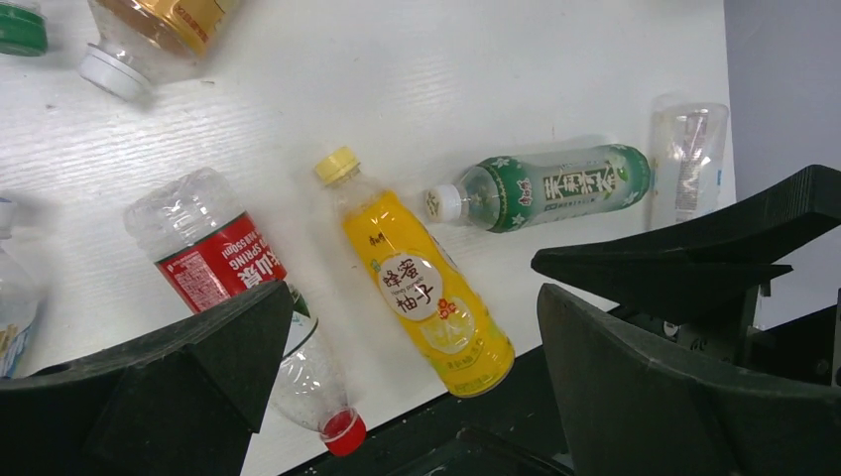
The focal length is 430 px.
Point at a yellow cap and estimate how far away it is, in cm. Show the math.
Position in the image: (340, 163)
Opposite edges: (319, 177), (353, 153)
Size in pixels = √((353 − 319)² + (177 − 153)²) = 42 px
Actual size ≈ 3.0 cm
Depth = focal length × actual size ÷ size in pixels = 430 × 3.0 ÷ 42 = 30.7 cm
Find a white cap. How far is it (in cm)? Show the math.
Position in the image: (103, 69)
Opposite edges: (105, 90), (121, 62)
Size in pixels = √((121 − 105)² + (90 − 62)²) = 32 px
Actual size ≈ 1.8 cm
Depth = focal length × actual size ÷ size in pixels = 430 × 1.8 ÷ 32 = 24.2 cm
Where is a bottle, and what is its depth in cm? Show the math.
Position in the image: (459, 339)
Opposite edges: (332, 155), (493, 387)
Size in pixels = √((493 − 332)² + (387 − 155)²) = 282 px
Actual size ≈ 21.5 cm
Depth = focal length × actual size ÷ size in pixels = 430 × 21.5 ÷ 282 = 32.8 cm
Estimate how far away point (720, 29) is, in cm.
52.8
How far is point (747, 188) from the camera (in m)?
0.613
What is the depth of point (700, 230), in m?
0.168
